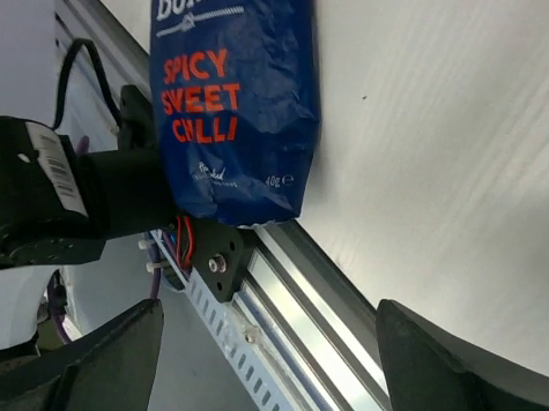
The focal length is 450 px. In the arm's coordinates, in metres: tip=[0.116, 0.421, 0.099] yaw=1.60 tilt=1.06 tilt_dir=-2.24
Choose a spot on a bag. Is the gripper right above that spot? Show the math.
Bag: at (234, 73)
Going straight down, the gripper lands at: (418, 265)
Offset right in the image ≈ -0.089 m
Offset up in the image ≈ 0.084 m
Image right, in the arm's axes = (cos(yaw), sin(yaw)) = (cos(1.60), sin(1.60)) = (-0.029, 1.000)
Image up, in the arm's axes = (-sin(yaw), cos(yaw)) = (-1.000, -0.029)
Move = offset right × image right + offset up × image up = -0.089 × (-0.029, 1.000) + 0.084 × (-1.000, -0.029) = (-0.081, -0.091) m
Target = tip + move = (0.116, 0.421) + (-0.081, -0.091) = (0.035, 0.330) m
Distance to move = √((-0.081)² + (-0.091)²) = 0.122 m
Lined up (within 0.02 m)? 0.122 ≥ 0.02, so no
